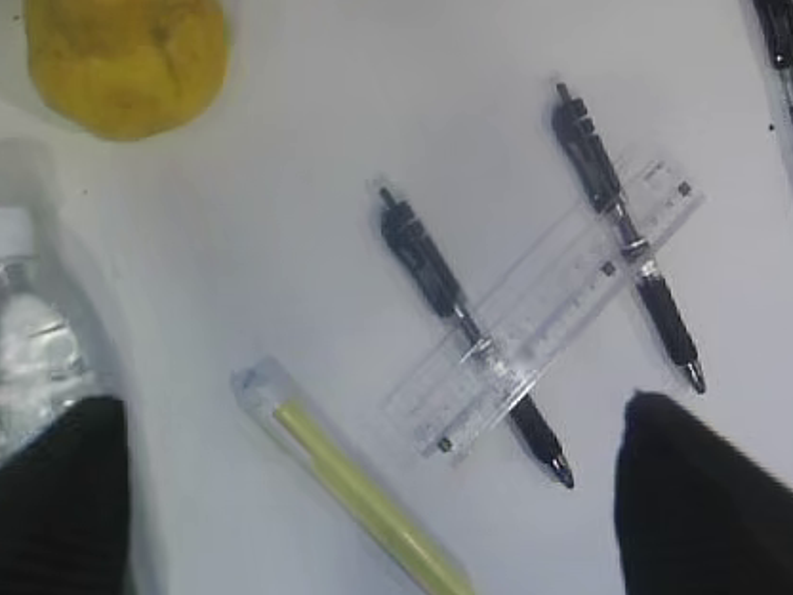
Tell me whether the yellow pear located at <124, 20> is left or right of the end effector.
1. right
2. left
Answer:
2.
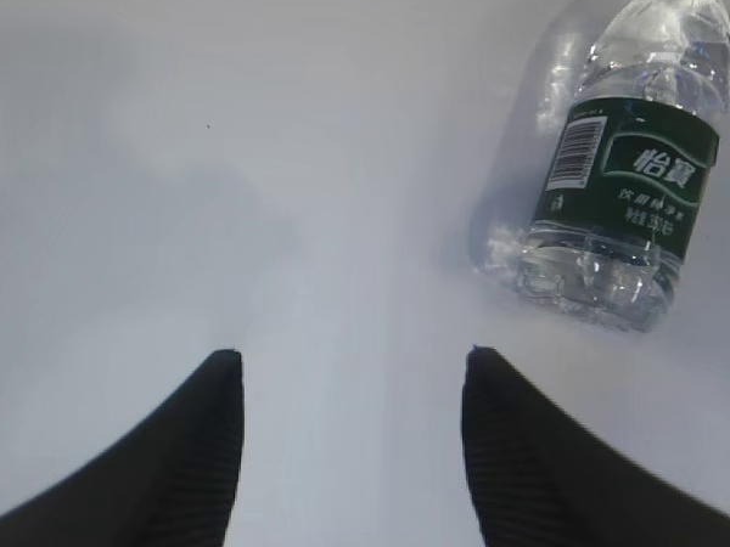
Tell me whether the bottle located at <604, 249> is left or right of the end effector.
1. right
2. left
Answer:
1.
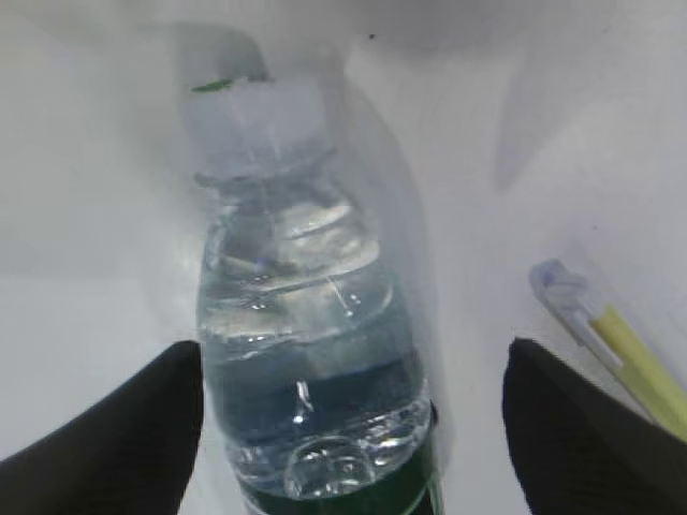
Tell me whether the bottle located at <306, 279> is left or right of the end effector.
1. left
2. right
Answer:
1.
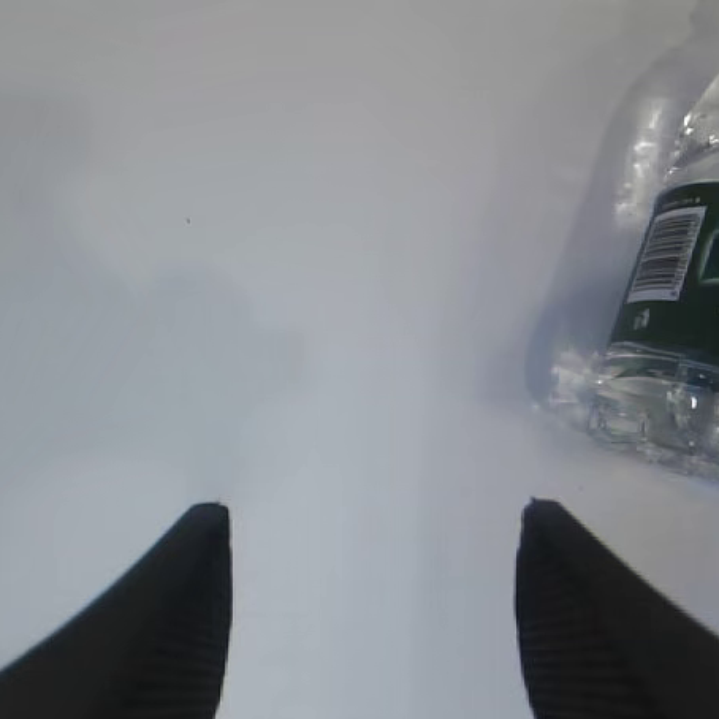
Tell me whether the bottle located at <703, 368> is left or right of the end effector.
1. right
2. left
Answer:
1.
